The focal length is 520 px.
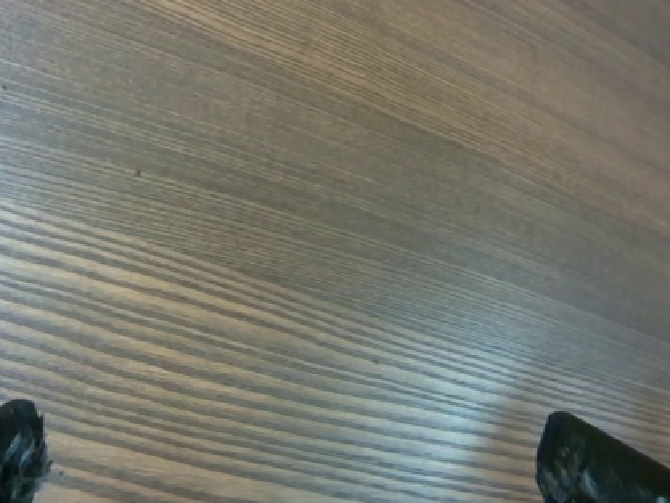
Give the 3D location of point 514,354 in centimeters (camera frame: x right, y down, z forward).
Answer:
(11.1, 6.4, 33.1)

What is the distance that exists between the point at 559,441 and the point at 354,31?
28.0 cm

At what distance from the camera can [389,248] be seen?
0.30 m

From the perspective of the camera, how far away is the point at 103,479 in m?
0.22

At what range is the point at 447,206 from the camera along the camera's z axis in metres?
0.33

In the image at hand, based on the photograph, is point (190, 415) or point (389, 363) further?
point (389, 363)

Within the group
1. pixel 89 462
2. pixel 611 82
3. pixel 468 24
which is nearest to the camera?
pixel 89 462

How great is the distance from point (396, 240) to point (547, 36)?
21.5 cm

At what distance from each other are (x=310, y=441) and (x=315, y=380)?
0.03 m

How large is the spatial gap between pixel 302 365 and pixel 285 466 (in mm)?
50

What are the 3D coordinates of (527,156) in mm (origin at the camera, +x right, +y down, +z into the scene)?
(131, -65, 364)

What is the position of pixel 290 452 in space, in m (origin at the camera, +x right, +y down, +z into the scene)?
(-0.023, 0.100, 0.257)

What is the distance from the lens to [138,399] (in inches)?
9.04

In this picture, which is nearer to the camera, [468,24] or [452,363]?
[452,363]

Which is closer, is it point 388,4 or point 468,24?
point 388,4

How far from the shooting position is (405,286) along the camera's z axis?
0.30 meters

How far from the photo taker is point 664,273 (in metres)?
0.41

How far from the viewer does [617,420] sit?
0.36 m

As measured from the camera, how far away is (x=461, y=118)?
34.3cm

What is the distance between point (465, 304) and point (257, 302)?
0.428ft

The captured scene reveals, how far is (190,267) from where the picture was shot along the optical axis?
0.818 ft

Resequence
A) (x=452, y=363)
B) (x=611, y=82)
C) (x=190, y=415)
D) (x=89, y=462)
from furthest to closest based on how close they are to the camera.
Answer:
(x=611, y=82) → (x=452, y=363) → (x=190, y=415) → (x=89, y=462)

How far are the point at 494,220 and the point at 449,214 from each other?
3.6 centimetres
